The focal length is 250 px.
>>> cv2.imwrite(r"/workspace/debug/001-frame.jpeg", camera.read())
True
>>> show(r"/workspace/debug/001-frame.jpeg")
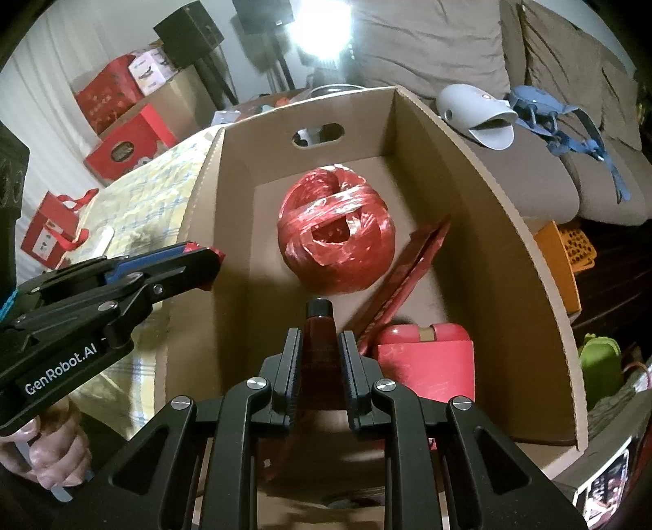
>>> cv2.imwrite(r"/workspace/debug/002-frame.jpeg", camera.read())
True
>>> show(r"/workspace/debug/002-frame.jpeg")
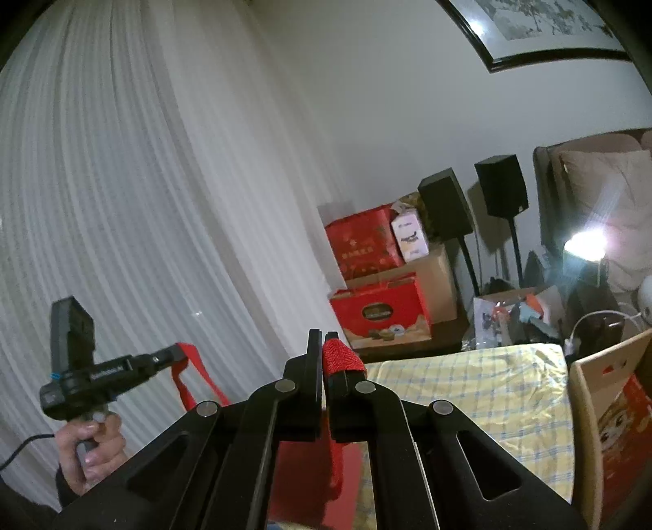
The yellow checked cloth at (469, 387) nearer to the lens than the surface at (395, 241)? Yes.
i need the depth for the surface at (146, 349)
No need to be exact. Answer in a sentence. The distance between the camera and the surface at (146, 349) comes out to 0.50 m.
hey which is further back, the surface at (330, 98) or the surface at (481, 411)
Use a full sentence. Comparing the surface at (330, 98) with the surface at (481, 411), the object at greater depth is the surface at (330, 98).
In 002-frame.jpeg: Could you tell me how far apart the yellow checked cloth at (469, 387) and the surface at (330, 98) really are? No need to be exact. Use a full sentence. Going straight from the yellow checked cloth at (469, 387) to the surface at (330, 98) covers 1.33 m.
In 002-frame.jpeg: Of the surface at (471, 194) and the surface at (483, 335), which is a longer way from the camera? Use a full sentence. Depth comparison of the surface at (471, 194) and the surface at (483, 335): the farther is the surface at (471, 194).
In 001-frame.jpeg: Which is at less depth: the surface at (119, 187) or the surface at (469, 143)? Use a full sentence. Between the surface at (469, 143) and the surface at (119, 187), the nearer to the camera turns out to be the surface at (119, 187).
